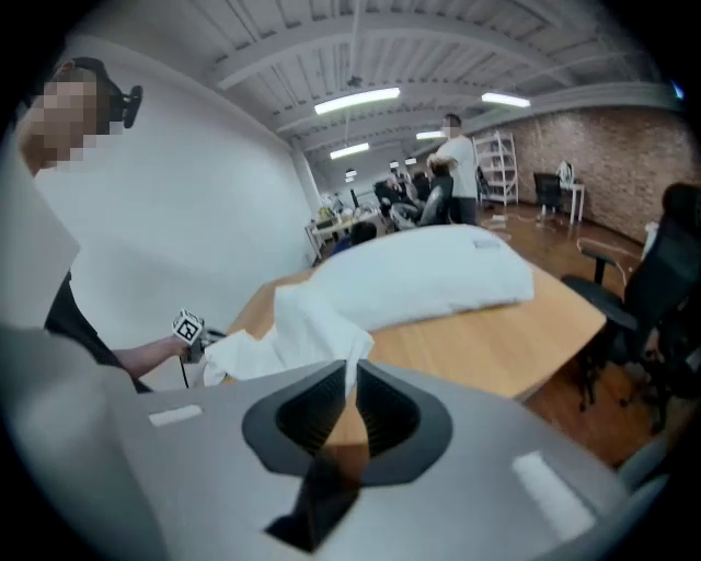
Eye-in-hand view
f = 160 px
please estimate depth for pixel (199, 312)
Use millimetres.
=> 790 millimetres, roughly.
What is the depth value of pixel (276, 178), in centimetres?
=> It's roughly 243.1 centimetres from the lens.
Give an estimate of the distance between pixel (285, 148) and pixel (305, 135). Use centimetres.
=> That's roughly 101.0 centimetres.
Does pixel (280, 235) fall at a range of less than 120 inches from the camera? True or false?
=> True
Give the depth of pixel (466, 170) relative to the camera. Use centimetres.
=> Its depth is about 125.4 centimetres.
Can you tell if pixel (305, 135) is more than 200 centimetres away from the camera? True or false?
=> True
